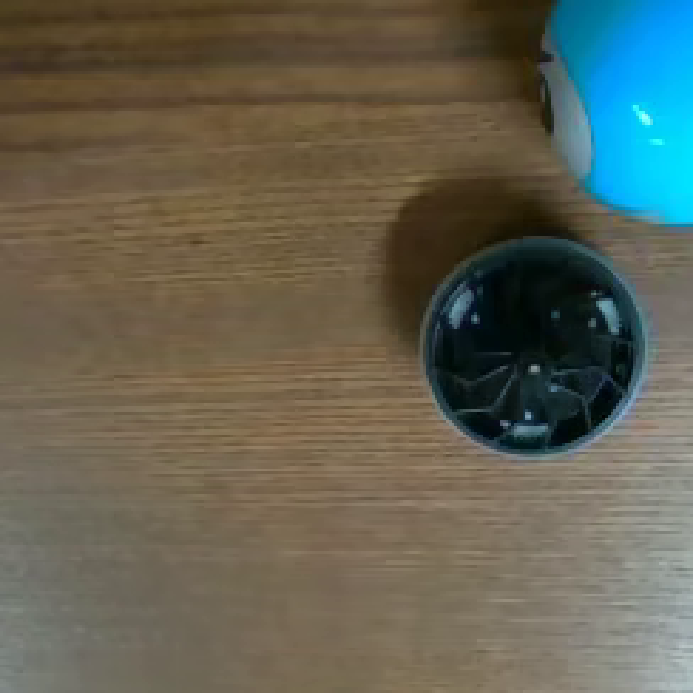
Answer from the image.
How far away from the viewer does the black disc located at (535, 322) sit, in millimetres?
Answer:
209 millimetres.
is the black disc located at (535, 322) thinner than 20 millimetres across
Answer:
No.
